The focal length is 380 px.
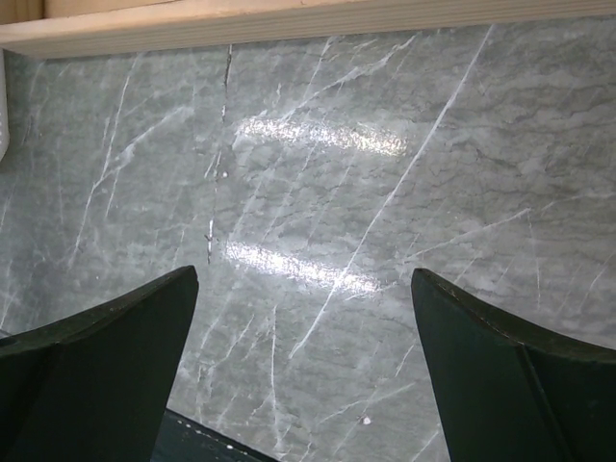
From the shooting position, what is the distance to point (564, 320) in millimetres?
251

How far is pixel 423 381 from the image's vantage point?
29.1 cm

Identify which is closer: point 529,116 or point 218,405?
point 529,116

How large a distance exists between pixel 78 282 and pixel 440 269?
401 mm

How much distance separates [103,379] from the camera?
0.086 meters

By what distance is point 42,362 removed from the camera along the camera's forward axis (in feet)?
0.220

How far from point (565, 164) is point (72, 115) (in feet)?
1.548

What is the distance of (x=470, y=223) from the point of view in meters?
0.268

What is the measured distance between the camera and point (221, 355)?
0.364 m

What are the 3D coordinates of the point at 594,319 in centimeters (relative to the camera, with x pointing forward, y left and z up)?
(24.4, -18.2, -5.9)

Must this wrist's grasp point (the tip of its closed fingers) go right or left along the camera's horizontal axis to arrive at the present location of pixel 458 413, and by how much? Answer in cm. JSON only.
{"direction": "right", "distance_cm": 4.4}

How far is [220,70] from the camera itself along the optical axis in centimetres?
33.6

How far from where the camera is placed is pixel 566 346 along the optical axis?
0.243ft

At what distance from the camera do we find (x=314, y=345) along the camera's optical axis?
1.064 feet

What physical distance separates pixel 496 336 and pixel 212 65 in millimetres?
336

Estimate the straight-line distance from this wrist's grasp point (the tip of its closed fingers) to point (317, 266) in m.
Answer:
0.168

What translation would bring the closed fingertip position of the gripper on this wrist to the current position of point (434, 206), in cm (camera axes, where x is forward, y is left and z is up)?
(12.8, -9.3, 3.5)

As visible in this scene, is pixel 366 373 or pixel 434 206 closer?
pixel 434 206

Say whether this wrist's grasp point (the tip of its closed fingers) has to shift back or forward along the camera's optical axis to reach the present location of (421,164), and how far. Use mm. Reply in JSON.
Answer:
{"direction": "forward", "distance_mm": 129}

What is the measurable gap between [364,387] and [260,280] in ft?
0.415

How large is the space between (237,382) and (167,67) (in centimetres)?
30.8

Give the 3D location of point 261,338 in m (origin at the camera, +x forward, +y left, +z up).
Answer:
(0.345, 0.049, -0.100)

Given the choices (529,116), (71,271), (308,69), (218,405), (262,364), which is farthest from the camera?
(71,271)

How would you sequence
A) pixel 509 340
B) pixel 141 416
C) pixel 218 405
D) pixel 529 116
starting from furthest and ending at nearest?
1. pixel 218 405
2. pixel 529 116
3. pixel 141 416
4. pixel 509 340

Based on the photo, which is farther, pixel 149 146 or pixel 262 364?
pixel 149 146

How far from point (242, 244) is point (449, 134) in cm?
19.6

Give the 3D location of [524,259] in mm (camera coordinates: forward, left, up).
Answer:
(257, -143, -21)
